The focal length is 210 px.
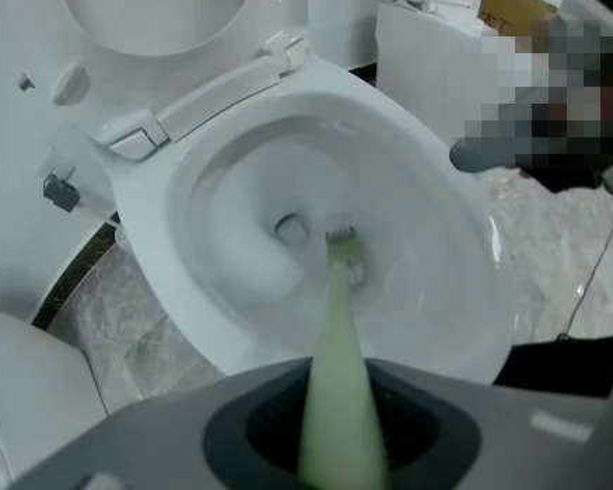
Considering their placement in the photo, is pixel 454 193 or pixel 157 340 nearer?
pixel 454 193

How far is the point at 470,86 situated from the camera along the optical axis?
1.418ft

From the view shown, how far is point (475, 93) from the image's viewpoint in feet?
1.435

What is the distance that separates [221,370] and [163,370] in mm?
589

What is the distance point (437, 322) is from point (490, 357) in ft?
0.230

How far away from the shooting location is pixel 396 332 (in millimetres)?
228

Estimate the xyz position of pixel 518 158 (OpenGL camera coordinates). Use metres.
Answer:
(0.127, 0.055, -0.088)

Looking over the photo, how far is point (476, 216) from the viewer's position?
176 mm

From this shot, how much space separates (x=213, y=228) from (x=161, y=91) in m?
0.208

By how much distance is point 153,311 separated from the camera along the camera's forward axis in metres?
0.588

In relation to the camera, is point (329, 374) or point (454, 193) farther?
point (454, 193)

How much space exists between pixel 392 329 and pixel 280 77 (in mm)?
391

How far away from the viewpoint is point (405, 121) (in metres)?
0.227

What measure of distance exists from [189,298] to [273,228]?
0.975 feet

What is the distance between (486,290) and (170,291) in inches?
11.61

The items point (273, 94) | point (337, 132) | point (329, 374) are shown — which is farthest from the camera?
point (337, 132)

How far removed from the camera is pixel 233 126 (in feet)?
0.893

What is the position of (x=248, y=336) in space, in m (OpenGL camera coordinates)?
(-0.048, -0.073, -0.161)

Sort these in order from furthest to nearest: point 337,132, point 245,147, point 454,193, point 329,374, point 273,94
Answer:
point 245,147
point 337,132
point 273,94
point 454,193
point 329,374

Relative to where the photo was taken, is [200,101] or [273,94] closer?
[200,101]

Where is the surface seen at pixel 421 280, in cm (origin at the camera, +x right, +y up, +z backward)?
(14.2, -4.4, -23.6)

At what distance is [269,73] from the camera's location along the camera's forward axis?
254 mm

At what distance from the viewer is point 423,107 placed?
0.623 m
